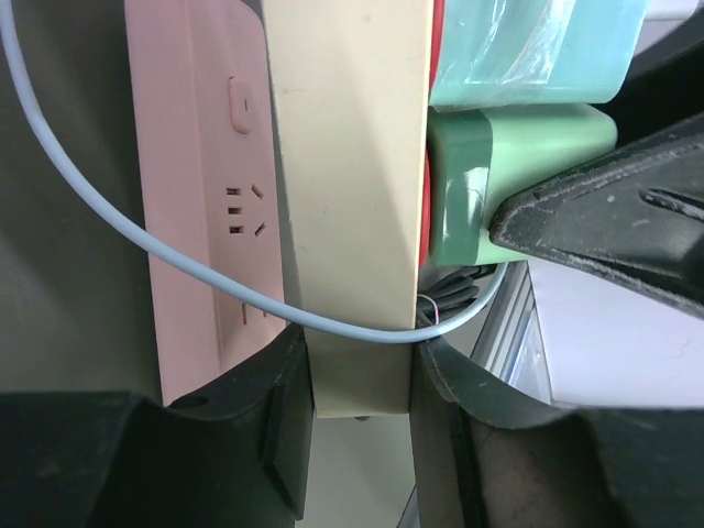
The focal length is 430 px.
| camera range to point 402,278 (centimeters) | 10 |
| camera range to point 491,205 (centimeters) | 10 |
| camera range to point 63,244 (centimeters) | 13 |
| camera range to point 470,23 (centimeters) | 9 |
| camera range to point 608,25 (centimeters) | 9 |
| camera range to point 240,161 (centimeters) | 15 |
